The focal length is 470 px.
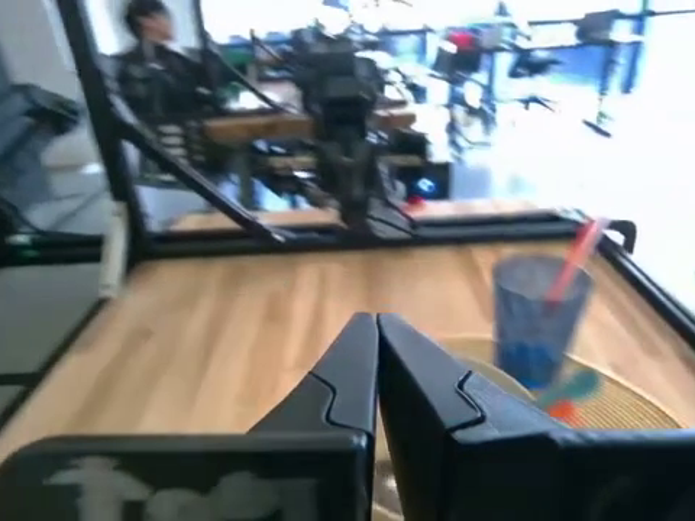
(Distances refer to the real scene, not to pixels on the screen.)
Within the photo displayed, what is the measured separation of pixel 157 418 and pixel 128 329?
183 mm

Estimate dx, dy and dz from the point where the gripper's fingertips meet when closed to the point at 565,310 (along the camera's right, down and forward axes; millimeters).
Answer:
(183, 26, 307)

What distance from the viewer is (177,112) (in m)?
1.82

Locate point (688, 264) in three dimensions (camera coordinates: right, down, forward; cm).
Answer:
(158.6, 1.7, 220.3)

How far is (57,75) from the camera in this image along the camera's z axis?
351.2cm

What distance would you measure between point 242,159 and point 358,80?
1.38m

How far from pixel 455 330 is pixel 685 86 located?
15.524 ft

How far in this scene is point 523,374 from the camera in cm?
46.6

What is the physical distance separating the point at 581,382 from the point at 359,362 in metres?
0.33

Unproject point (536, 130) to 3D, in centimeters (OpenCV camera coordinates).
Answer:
(162.0, -111.3, 405.7)

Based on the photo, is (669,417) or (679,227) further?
(679,227)

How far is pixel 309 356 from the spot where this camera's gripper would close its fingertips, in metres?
0.45

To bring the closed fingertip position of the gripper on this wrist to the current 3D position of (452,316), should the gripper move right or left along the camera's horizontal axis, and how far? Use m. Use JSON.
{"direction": "right", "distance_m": 0.122}

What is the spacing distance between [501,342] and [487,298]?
0.16 meters

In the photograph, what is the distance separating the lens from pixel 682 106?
413.5 cm

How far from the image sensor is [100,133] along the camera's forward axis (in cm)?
67.6

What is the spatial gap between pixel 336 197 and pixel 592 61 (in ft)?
13.86

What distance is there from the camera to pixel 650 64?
12.888 feet

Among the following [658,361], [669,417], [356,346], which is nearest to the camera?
[356,346]

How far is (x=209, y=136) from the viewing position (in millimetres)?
1779

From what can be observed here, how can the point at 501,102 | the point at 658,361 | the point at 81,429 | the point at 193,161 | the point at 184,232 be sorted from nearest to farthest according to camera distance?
the point at 81,429, the point at 658,361, the point at 184,232, the point at 193,161, the point at 501,102

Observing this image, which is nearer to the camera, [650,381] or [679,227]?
[650,381]

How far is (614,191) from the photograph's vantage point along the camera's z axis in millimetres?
2986

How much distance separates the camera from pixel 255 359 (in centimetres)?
54.2

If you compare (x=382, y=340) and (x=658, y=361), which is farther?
(x=658, y=361)

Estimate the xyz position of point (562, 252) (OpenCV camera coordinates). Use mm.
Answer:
(324, -12, 715)

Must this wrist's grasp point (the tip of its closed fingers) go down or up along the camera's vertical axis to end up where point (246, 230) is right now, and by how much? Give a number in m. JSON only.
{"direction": "up", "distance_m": 0.066}
